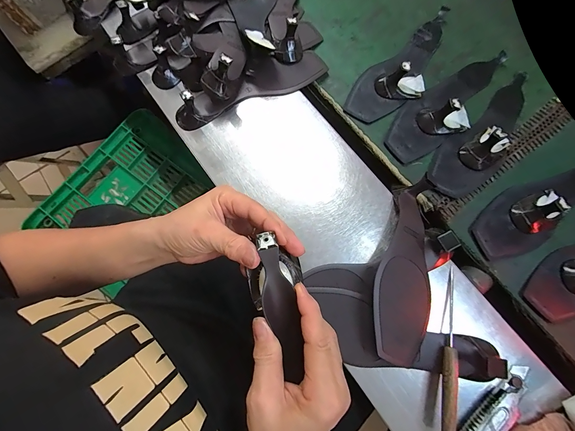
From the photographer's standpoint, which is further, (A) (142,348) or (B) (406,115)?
(B) (406,115)

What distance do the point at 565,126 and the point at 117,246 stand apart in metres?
0.66

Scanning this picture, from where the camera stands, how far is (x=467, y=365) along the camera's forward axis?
1.126 ft

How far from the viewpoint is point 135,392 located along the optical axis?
196mm

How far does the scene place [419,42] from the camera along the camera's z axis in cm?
49.5

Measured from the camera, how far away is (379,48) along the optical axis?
49.7 cm

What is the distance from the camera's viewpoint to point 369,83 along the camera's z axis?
1.564ft

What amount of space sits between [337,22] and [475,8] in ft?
0.85

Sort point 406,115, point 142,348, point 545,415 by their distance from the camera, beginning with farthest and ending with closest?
point 406,115 > point 545,415 > point 142,348

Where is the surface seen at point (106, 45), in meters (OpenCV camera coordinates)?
(-0.451, -0.425, 0.709)

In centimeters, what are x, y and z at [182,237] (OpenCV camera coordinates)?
(-9.3, 1.9, 25.1)

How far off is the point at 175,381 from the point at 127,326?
0.06 meters

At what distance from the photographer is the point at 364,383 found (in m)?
0.35

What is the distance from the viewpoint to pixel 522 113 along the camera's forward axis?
461mm

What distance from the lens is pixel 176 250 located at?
0.26 metres

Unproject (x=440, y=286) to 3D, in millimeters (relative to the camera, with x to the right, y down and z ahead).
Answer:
(202, 94, 377)

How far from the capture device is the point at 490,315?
1.201ft

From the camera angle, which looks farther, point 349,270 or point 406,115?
point 406,115

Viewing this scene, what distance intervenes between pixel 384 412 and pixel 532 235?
1.045 ft

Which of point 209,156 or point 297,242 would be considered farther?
point 209,156

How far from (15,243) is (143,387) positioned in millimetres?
221

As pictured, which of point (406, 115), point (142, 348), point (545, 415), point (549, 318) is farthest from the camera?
point (406, 115)

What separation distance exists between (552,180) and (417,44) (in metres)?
0.31
